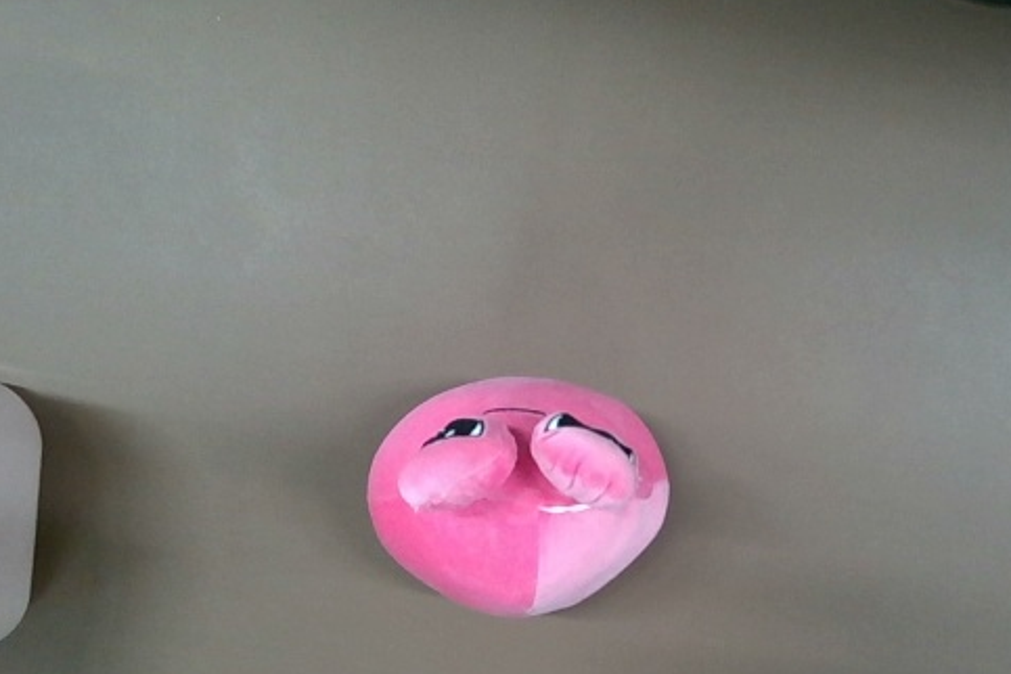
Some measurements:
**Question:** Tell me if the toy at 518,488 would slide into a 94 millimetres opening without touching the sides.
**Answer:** No

